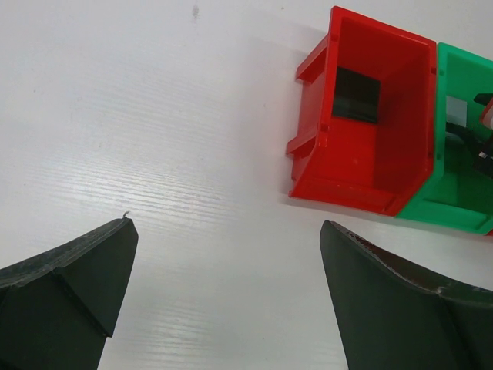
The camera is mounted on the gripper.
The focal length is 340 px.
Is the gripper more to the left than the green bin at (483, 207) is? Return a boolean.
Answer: true
